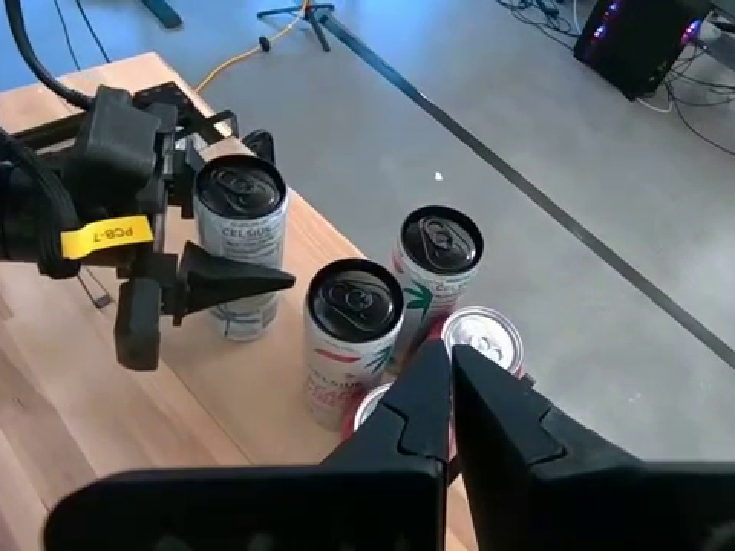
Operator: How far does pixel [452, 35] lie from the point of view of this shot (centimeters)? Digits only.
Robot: 257
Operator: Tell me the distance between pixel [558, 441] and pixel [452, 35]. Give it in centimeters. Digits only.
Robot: 285
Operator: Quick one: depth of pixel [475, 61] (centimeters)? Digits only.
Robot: 247
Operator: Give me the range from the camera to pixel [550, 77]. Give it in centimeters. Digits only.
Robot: 249
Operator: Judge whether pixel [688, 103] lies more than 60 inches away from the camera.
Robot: yes
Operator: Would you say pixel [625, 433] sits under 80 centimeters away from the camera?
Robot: no
